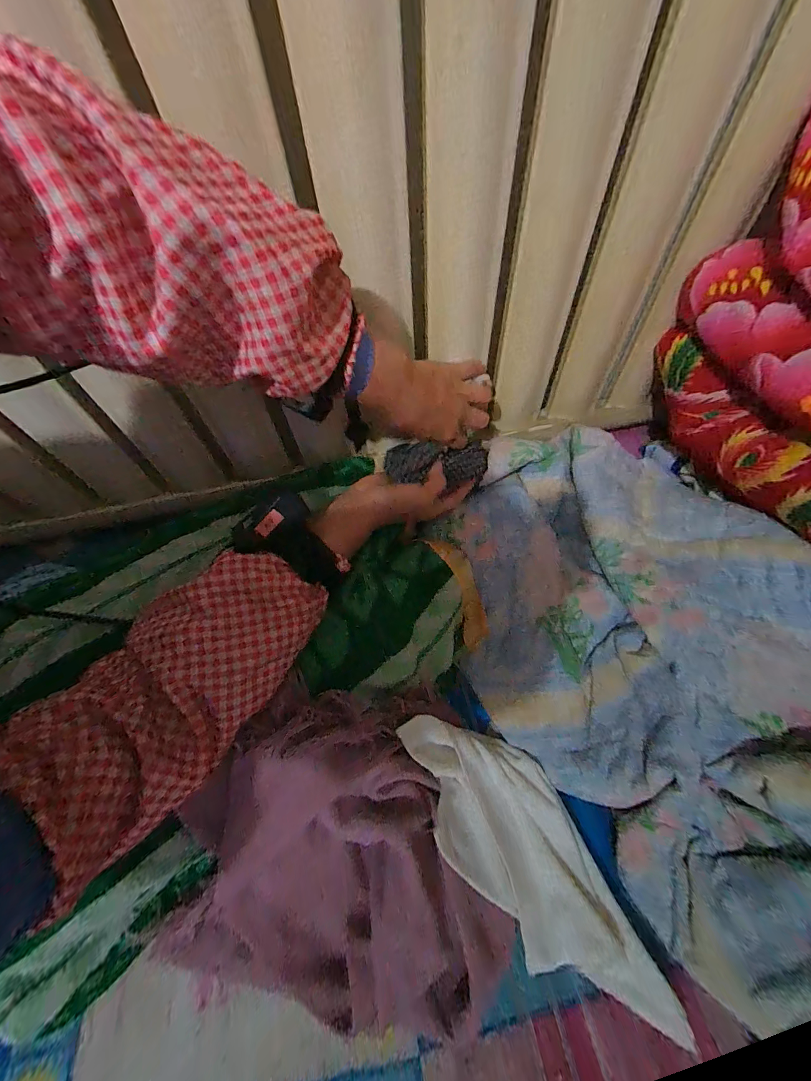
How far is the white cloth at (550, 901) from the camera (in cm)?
29.1
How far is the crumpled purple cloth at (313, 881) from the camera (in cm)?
28.4
